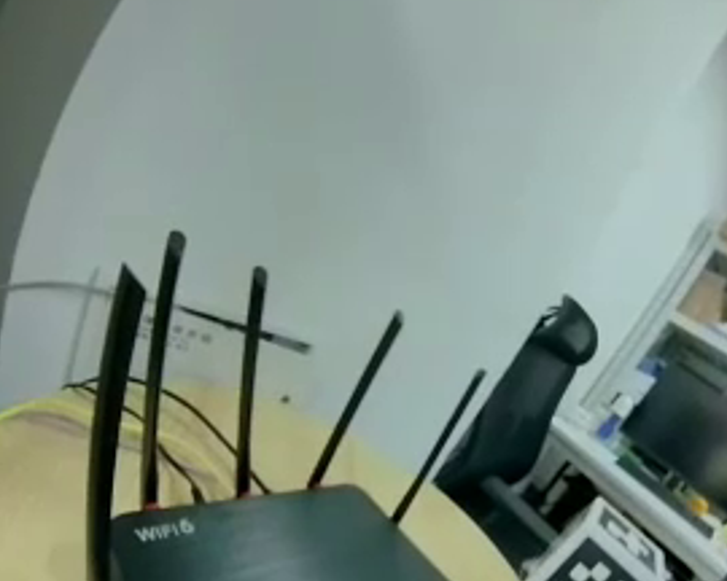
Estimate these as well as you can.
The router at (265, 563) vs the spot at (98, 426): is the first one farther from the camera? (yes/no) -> Yes
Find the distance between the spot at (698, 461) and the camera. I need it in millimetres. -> About 1130 millimetres.
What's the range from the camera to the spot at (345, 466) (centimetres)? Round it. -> 50 centimetres.
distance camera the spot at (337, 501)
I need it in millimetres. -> The spot at (337, 501) sits about 344 millimetres away.
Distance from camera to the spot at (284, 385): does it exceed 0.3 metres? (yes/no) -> Yes
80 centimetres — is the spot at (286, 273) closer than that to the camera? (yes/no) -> Yes
